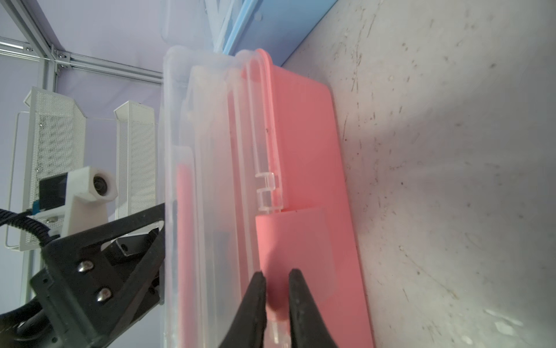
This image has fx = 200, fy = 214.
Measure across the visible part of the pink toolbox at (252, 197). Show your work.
True size ≈ 12.6 cm
Edges: (165, 199), (346, 195)
Size in pixels = √((346 - 165)² + (199 - 195)²) = 181 px
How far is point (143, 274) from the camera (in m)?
0.132
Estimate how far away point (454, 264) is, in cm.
10.3
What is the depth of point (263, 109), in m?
0.117
